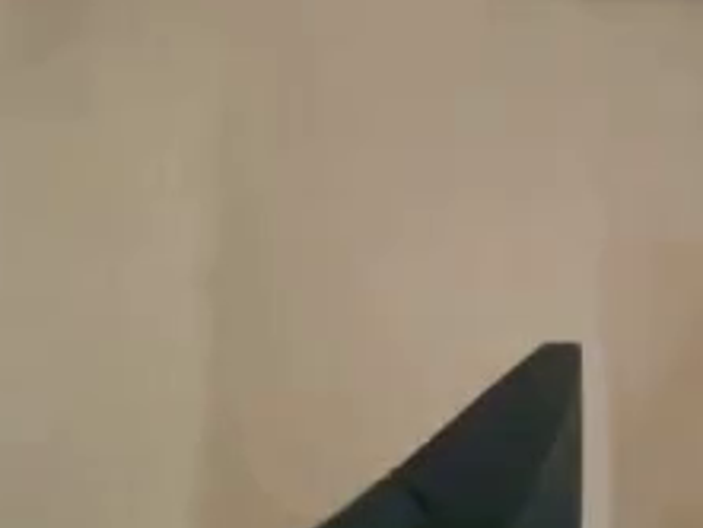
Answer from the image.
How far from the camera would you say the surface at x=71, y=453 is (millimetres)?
230 mm
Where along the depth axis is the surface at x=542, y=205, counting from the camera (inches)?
9.5 in
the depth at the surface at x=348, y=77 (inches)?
9.8 in
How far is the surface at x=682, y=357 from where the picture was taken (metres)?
0.232 m
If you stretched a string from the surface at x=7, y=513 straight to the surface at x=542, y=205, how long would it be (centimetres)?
12.9 cm
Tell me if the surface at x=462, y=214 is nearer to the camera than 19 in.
yes
